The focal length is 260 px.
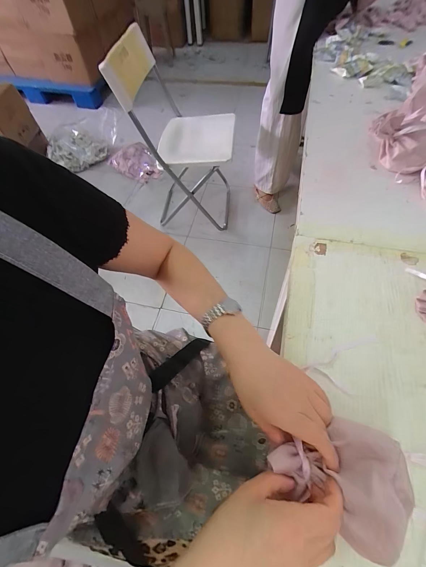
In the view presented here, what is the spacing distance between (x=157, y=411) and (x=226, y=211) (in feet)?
4.341

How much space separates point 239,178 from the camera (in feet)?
5.276

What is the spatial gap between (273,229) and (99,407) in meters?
1.311

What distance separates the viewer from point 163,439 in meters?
0.402

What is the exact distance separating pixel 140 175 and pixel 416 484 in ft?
5.907

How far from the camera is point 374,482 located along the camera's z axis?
0.757 feet

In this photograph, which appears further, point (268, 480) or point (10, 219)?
point (268, 480)

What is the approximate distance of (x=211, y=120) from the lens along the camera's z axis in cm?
117.7

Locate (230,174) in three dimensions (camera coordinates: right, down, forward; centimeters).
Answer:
(10.9, -68.0, 162.9)

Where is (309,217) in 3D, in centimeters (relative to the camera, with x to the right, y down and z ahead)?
(18.3, -12.6, 49.6)

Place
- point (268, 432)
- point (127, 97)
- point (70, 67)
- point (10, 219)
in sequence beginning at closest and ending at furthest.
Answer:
point (10, 219) → point (268, 432) → point (127, 97) → point (70, 67)

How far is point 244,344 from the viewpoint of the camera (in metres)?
0.311

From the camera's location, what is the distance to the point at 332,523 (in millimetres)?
220

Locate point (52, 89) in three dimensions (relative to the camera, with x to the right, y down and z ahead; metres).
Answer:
(-1.270, -1.538, 2.070)

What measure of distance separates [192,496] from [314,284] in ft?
1.318

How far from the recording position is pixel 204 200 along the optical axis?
5.119ft

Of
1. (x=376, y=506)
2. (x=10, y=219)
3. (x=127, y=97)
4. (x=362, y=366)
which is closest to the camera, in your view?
(x=10, y=219)

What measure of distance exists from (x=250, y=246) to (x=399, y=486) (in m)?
1.216

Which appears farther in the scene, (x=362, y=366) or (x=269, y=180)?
(x=269, y=180)

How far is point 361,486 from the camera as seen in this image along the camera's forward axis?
0.236 metres

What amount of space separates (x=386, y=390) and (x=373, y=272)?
183mm

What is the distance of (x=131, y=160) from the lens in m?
1.665
